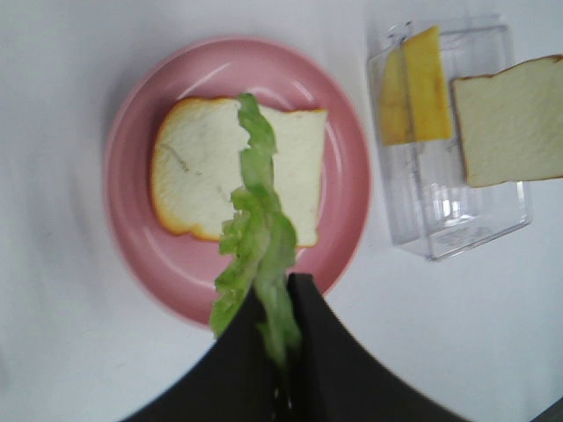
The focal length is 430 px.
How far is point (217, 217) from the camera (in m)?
0.307
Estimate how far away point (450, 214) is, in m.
0.447
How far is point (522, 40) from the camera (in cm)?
49.0
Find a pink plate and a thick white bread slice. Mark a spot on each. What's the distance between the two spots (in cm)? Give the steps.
Pink plate: at (179, 267), depth ≈ 31.4 cm
Thick white bread slice: at (508, 109), depth ≈ 39.4 cm
Offset in the image plane ≈ 30.7 cm
Depth offset = 39.4 - 31.4 = 8.0 cm
Distance = sqrt(offset in the image plane^2 + depth offset^2) = sqrt(30.7^2 + 8.0^2) = 31.7 cm
